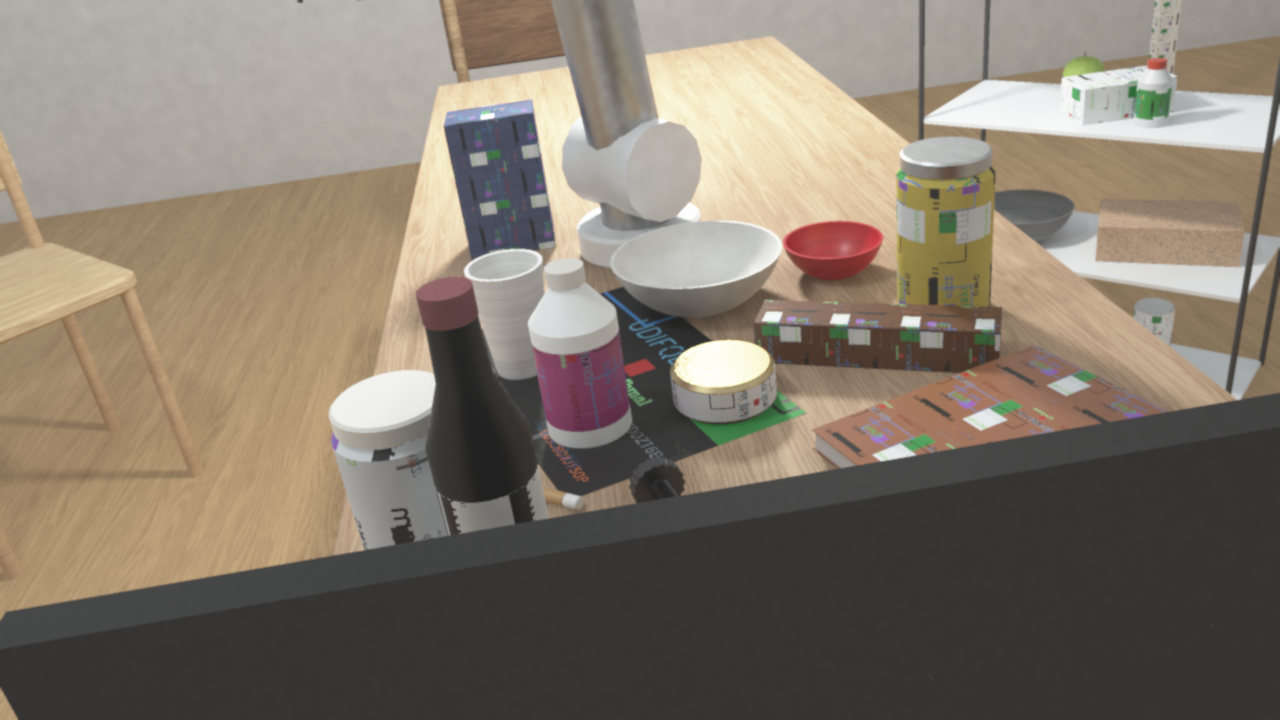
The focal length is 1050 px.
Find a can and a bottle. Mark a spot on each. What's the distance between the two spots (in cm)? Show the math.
Can: at (723, 382), depth: about 82.0 cm
Bottle: at (579, 360), depth: about 78.9 cm
Difference in the image plane: about 11.2 cm
Depth difference = 82.0 - 78.9 = 3.1 cm
Distance = sqrt(difference in the image plane^2 + depth difference^2) = sqrt(11.2^2 + 3.1^2) = 11.6 cm
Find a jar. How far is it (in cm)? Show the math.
Pixel: (945, 222)
Edges: (896, 219), (993, 222)
Size in pixels = sqrt((993 - 896)^2 + (222 - 219)^2) = 97 px
Actual size: about 8.0 cm
Distance from the camera = focal length * actual size / size in pixels = 1050 * 8.0 / 97 = 86.6 cm
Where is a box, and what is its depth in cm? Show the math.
Pixel: (500, 177)
Edges: (456, 187), (544, 172)
Size in pixels = sqrt((544 - 456)^2 + (187 - 172)^2) = 89 px
Actual size: about 9.9 cm
Distance from the camera = focal length * actual size / size in pixels = 1050 * 9.9 / 89 = 116.8 cm
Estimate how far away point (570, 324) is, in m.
0.78
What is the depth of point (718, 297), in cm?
95.6
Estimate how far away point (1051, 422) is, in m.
0.75
